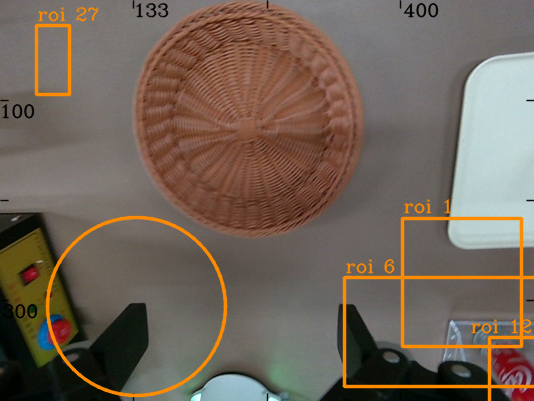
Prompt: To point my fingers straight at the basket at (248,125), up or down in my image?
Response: up

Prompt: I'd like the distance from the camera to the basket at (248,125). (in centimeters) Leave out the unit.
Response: 44.7

